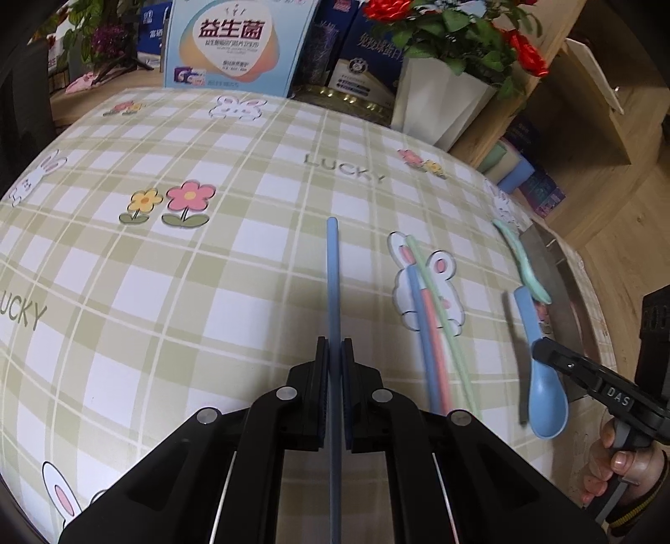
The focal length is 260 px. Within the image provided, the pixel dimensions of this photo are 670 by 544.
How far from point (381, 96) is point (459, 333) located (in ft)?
1.976

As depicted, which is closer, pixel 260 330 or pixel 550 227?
pixel 260 330

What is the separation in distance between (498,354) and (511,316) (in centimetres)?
6.0

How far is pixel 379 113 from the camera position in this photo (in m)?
0.493

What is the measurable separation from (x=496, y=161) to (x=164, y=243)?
55.9cm

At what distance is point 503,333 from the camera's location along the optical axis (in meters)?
0.205

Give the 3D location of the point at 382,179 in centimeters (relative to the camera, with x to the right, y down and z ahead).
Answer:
(5.5, -11.1, 27.1)

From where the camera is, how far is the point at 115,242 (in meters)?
0.132

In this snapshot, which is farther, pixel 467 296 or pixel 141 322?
pixel 467 296

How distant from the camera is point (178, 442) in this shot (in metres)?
0.051

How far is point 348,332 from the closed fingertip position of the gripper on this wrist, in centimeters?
2.8

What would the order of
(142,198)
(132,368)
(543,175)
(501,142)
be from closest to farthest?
(132,368), (142,198), (501,142), (543,175)

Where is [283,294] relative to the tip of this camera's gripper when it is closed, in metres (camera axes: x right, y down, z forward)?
(-0.031, -0.024, 0.027)

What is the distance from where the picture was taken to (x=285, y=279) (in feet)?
0.537

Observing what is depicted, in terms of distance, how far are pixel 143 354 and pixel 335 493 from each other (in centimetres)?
12.2

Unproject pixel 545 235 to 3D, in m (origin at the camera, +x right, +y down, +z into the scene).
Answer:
(0.366, -0.073, 0.329)

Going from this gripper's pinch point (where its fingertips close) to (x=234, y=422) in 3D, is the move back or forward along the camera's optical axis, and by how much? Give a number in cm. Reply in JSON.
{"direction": "back", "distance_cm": 6.2}

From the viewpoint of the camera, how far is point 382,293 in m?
0.183

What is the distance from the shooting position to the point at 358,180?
0.254 m

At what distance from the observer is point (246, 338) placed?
5.31 inches

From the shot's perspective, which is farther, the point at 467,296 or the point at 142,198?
the point at 467,296

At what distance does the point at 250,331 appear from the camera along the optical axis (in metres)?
0.138

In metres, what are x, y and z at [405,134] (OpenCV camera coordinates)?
(0.132, -0.261, 0.403)

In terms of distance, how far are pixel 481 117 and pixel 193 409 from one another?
1.832 feet

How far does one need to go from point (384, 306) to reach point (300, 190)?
12.2 cm

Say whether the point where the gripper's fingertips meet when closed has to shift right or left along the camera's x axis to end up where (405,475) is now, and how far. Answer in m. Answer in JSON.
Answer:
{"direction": "right", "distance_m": 0.017}

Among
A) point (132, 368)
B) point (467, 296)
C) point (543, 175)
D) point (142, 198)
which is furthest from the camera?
point (543, 175)
